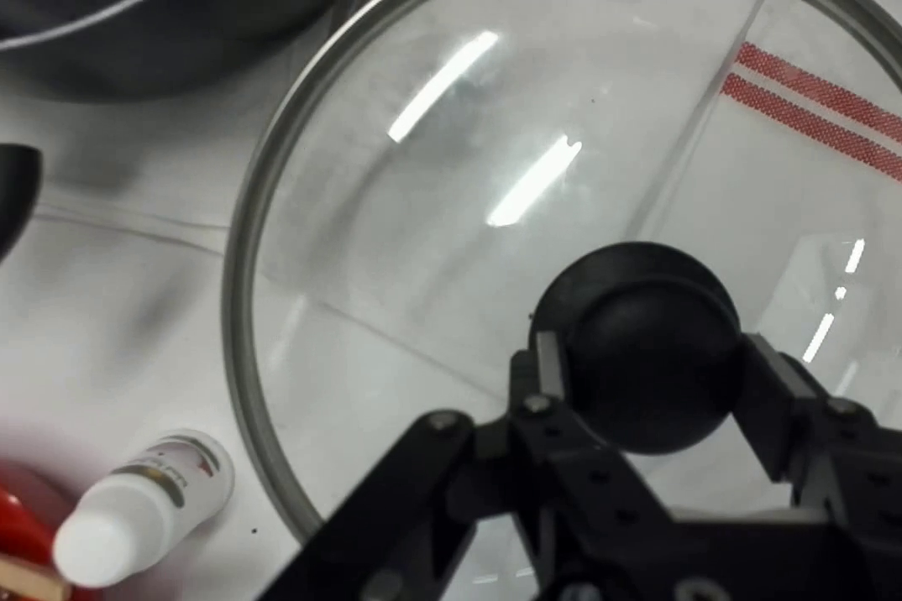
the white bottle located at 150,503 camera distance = 23.9 centimeters
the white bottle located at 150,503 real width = 3.9 centimeters
